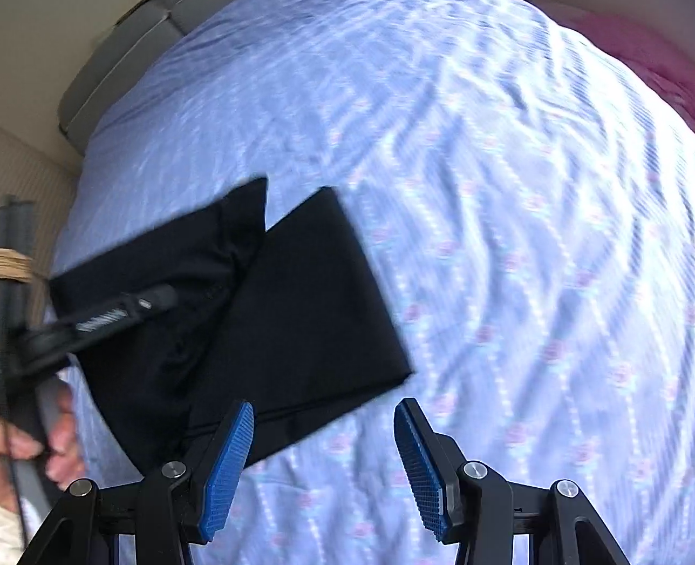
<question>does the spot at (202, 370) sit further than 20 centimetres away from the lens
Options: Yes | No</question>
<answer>Yes</answer>
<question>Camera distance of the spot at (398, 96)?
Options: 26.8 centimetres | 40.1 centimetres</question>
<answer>40.1 centimetres</answer>
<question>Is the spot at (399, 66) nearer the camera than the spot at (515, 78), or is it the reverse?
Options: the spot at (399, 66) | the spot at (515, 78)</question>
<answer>the spot at (515, 78)</answer>
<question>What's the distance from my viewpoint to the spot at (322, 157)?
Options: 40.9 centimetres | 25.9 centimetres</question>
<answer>40.9 centimetres</answer>
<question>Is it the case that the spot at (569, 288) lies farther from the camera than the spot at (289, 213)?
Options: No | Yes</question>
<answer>No</answer>
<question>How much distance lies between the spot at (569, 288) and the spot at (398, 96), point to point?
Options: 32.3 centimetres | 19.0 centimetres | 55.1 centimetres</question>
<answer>32.3 centimetres</answer>
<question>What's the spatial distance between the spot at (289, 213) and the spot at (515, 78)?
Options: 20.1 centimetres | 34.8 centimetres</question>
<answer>34.8 centimetres</answer>
